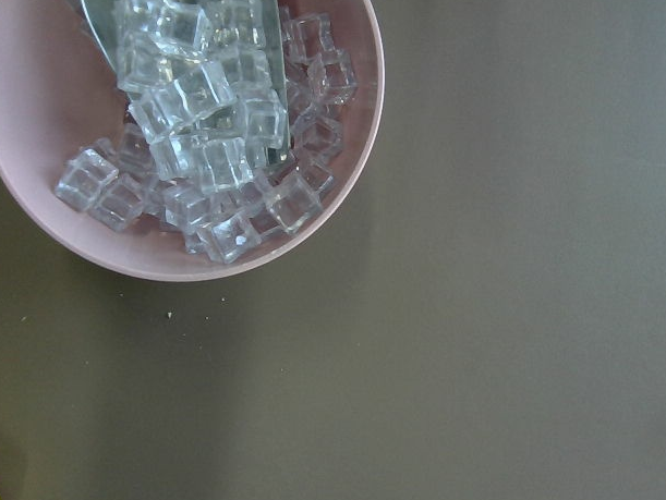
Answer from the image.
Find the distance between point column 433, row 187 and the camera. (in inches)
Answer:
14 in
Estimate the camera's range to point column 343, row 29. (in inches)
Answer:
11 in
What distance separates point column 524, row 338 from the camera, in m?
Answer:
0.34 m
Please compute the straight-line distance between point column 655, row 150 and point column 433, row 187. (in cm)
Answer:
15 cm
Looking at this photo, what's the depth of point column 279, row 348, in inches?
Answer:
14 in
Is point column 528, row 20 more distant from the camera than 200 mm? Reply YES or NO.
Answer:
YES
